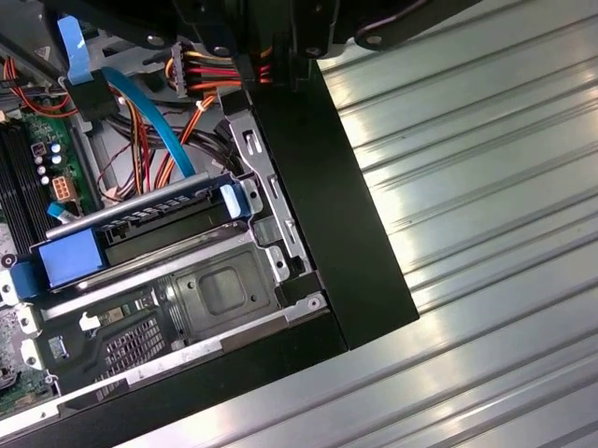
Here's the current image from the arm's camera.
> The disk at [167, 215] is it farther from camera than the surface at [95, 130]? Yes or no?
no
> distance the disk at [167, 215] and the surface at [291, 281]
0.071 metres
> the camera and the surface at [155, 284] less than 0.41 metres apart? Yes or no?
yes
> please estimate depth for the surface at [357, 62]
0.350 metres
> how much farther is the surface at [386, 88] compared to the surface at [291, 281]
0.183 metres
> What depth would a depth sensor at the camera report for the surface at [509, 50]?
0.356 metres
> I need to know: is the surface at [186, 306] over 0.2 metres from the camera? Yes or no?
yes
